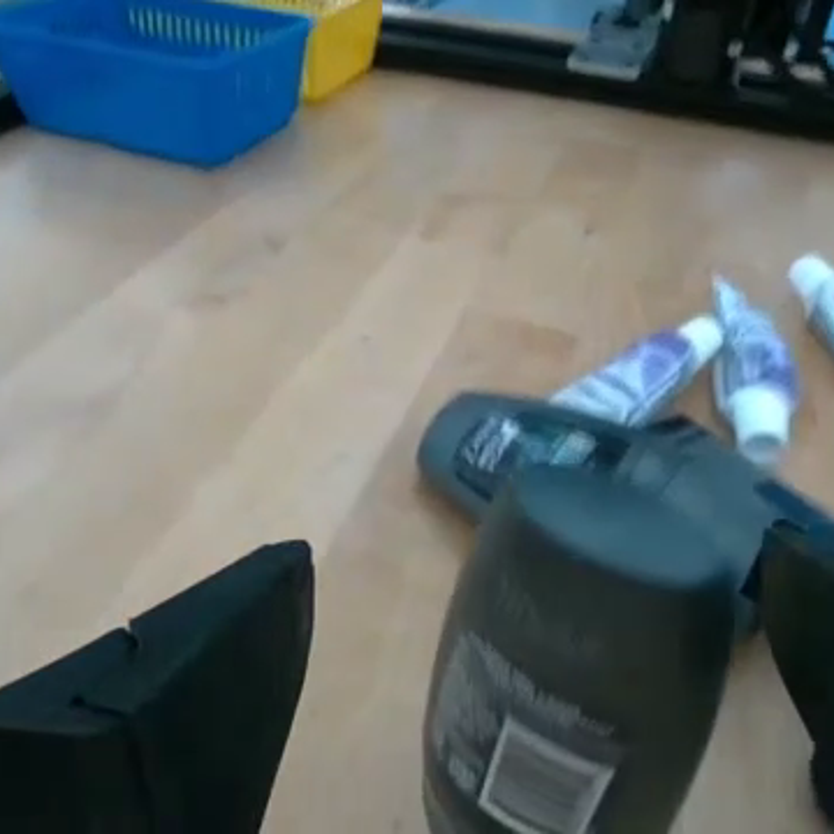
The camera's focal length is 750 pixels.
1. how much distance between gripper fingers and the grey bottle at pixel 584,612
The fingertips are 0.9 in from the grey bottle at pixel 584,612.
